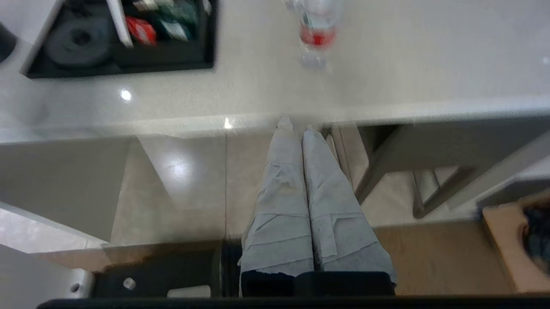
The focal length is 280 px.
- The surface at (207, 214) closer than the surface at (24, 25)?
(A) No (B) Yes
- A
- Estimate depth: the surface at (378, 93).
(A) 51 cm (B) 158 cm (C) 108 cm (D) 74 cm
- A
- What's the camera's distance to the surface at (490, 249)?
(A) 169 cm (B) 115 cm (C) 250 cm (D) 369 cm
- B
